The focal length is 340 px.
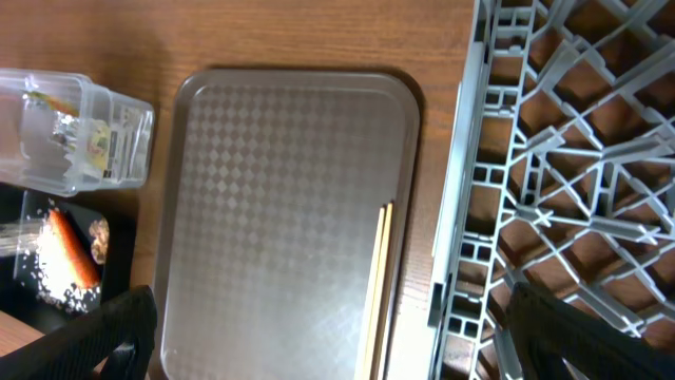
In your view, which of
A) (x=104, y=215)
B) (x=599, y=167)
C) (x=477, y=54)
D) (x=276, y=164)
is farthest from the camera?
(x=104, y=215)

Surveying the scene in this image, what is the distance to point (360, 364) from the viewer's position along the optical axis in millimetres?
341

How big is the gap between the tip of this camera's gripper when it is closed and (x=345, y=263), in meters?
0.26

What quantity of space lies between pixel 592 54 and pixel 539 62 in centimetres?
3.5

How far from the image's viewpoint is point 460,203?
0.828 ft

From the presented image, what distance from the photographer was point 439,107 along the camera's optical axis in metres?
0.32

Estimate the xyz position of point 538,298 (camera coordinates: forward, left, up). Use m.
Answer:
(0.081, -0.048, -0.026)

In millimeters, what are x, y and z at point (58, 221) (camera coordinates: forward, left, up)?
(489, 398, -47)

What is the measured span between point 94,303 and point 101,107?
0.28 metres

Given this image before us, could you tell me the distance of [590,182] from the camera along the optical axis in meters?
0.27

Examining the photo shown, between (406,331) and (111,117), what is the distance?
0.40 m

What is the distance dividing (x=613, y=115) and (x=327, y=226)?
26.3 centimetres

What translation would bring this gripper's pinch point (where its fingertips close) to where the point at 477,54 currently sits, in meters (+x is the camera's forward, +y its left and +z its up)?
(0.123, -0.092, 0.121)

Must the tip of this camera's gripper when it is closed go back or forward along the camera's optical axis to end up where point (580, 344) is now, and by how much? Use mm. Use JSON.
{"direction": "back", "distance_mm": 28}

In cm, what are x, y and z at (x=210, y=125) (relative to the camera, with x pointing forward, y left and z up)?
(41.6, 15.1, 7.7)

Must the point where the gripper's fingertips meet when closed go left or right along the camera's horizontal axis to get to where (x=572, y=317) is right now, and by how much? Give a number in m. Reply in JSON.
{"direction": "right", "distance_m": 0.050}

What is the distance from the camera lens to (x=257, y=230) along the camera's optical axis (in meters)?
0.39

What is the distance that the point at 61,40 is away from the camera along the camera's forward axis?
524mm

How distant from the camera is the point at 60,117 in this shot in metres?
0.43

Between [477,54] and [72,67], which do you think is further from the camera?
[72,67]

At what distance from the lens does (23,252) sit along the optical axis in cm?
54.0

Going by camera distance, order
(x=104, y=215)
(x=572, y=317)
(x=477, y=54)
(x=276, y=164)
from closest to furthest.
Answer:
(x=572, y=317) < (x=477, y=54) < (x=276, y=164) < (x=104, y=215)

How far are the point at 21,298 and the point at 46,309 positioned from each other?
0.215ft

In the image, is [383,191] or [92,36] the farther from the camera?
[92,36]

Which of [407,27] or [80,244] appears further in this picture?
[80,244]

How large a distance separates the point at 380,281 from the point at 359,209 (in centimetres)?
7.3

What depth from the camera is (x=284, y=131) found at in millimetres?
379
